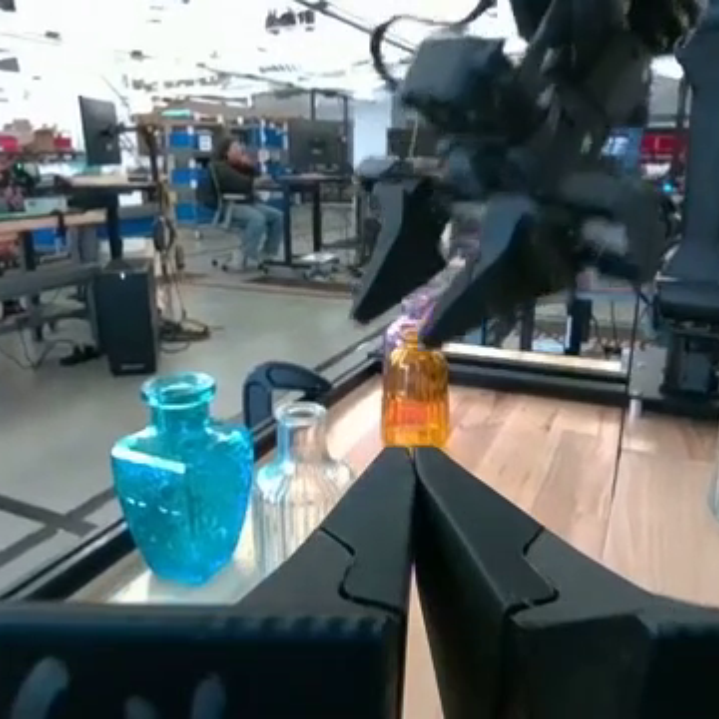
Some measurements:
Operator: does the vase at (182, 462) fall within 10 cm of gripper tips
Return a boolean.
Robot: False
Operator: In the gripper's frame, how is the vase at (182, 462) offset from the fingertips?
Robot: Left: 11.6 cm; down: 13.1 cm; forward: 24.6 cm
